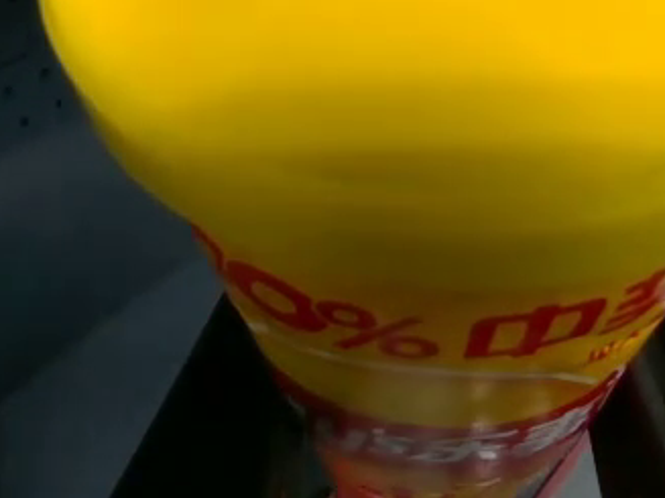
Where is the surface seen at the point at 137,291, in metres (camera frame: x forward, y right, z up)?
(0.351, -0.100, -0.023)

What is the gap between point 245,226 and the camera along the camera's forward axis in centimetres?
4.8

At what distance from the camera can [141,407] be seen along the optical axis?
30.9 cm

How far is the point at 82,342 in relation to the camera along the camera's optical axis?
33.4cm

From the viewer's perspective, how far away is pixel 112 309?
34.5cm

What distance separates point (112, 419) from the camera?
30.7 cm

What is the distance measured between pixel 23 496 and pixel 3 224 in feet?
0.543

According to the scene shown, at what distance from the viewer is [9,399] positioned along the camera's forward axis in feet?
1.039

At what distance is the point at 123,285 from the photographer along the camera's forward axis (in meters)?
0.354

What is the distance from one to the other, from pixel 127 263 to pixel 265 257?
33.0cm

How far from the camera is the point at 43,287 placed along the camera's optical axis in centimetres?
35.8

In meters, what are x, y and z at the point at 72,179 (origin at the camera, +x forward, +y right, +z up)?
(0.408, -0.154, 0.041)

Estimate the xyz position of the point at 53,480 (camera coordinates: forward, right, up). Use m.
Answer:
(0.291, -0.118, -0.099)

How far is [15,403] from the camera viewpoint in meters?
0.316
